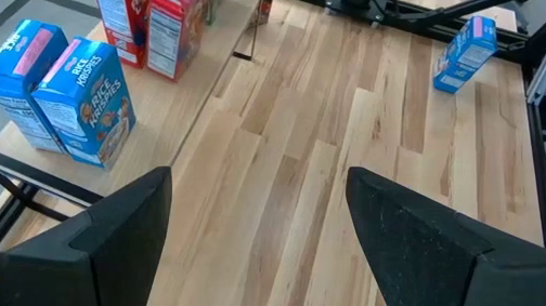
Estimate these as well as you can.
Relative to the end effector, the red box at [178, 4] falls on the left.
Relative to the end effector, the blue rectangular cardboard cereal box at [14, 70] falls on the left.
The approach depth from the fingertips to the red box at [178, 4] is about 265 millimeters.
Seen from the camera, the blue rectangular cardboard cereal box at [14, 70] lies at a depth of 291 millimeters.
